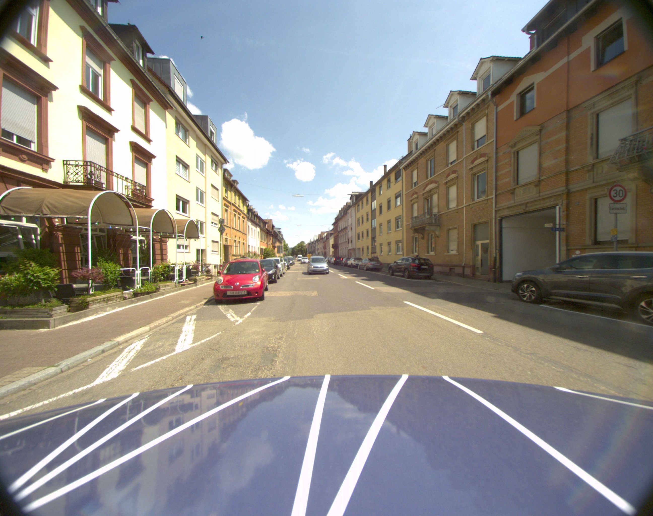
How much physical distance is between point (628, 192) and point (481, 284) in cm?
702

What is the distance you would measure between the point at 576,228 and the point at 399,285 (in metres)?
7.55

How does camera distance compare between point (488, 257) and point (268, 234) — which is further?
point (268, 234)

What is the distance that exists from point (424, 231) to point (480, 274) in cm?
706

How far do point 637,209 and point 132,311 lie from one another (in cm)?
1691

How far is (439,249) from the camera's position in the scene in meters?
18.7

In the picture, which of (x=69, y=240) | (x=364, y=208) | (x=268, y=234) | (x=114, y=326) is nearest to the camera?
(x=114, y=326)

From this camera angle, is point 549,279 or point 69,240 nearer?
point 549,279

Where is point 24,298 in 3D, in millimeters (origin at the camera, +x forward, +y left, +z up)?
(5143, 6815, -854)

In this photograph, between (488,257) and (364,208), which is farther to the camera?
(364,208)

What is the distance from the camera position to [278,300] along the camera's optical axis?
870 centimetres

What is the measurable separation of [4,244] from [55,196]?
2513 mm

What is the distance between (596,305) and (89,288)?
1299cm

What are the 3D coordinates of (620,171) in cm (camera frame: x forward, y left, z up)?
(727, -930, 280)

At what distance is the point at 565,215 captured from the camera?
9778 mm

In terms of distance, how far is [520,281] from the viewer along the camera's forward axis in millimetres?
7736

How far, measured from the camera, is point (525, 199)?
11.4m

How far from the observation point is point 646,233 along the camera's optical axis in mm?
7606

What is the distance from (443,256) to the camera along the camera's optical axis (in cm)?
1822

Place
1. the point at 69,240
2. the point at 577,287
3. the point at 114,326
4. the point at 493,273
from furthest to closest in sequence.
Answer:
the point at 493,273
the point at 69,240
the point at 577,287
the point at 114,326

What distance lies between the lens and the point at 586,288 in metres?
6.02

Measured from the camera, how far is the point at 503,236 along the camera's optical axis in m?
12.9

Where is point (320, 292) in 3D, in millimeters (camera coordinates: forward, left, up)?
(10390, 343, -1450)
